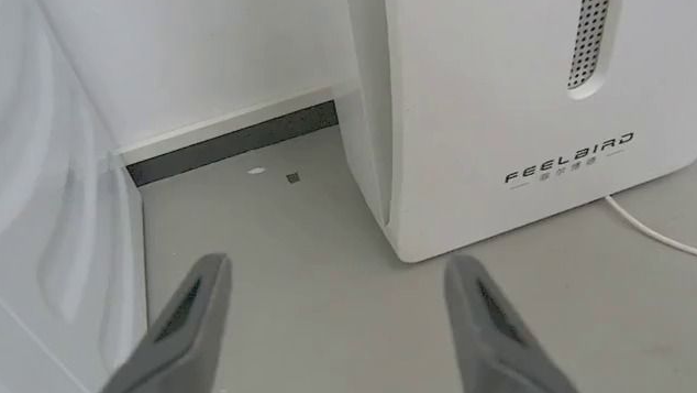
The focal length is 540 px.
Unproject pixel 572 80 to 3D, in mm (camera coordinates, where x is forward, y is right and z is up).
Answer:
(505, 202, 104)

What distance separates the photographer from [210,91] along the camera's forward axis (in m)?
0.78

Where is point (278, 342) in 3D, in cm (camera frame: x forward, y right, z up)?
(56.8, -7.5, -15.7)

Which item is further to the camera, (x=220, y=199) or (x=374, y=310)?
(x=220, y=199)

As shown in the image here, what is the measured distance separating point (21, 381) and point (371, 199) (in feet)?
1.33

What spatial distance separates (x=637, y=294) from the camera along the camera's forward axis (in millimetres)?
541

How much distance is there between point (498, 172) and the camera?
541 mm

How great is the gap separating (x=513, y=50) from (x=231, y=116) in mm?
471

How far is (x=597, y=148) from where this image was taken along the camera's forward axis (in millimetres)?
560

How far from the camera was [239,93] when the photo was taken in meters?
0.79

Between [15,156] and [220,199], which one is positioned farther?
[220,199]

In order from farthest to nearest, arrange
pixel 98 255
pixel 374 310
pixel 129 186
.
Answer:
1. pixel 129 186
2. pixel 374 310
3. pixel 98 255

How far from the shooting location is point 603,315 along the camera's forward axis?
530 mm

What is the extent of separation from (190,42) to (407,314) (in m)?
0.46

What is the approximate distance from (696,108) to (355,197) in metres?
0.39

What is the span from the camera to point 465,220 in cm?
57.8

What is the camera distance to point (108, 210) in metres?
0.62

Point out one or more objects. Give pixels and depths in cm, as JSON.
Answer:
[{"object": "white FEELBIRD appliance", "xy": [539, 23], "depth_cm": 44.1}]
